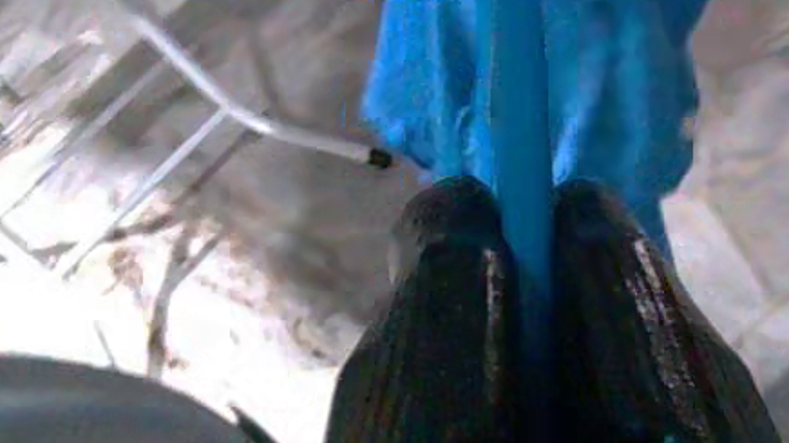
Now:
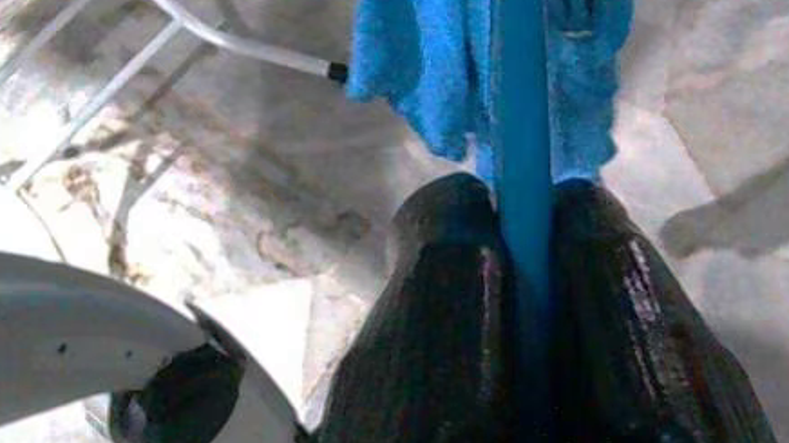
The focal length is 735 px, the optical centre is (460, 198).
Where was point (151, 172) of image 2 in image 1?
[193, 256]
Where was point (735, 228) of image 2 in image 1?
[785, 320]
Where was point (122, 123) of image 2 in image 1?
[167, 207]
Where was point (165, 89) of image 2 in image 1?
[210, 174]
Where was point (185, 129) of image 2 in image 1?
[228, 213]
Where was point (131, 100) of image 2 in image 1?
[177, 184]
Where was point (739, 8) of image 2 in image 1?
[780, 93]
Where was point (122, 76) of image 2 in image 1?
[170, 161]
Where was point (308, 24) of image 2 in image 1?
[350, 110]
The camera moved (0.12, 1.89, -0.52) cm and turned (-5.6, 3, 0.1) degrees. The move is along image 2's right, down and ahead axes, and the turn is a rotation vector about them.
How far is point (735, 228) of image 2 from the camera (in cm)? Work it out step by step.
Same point in image 1: (785, 320)
Lens distortion: small
With the camera's turn undone = (785, 320) rotated by (5.6, -3, -0.1) degrees = (737, 245)
Disparity in y = 245 − 228 = 17 px
Pixels from centre = 245 − 198 = 47 px
Depth = (focal length × move down − pixels from centre × move ahead) ÷ disparity = (735 × 1.89 − 47 × (-0.52)) ÷ 17 = (1389.15 − (-24.44)) ÷ 17 = 1413.59 ÷ 17 = 83.2 cm
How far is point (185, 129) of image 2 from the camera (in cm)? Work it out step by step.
Same point in image 1: (228, 213)
Lens distortion: small
With the camera's turn undone = (228, 213) rotated by (5.6, -3, -0.1) degrees = (184, 141)
Disparity in y = 141 − 129 = 12 px
Pixels from centre = 141 − 198 = -57 px
Depth = (focal length × move down − pixels from centre × move ahead) ÷ disparity = (735 × 1.89 − (-57) × (-0.52)) ÷ 12 = (1389.15 − 29.64) ÷ 12 = 1359.51 ÷ 12 = 113.3 cm
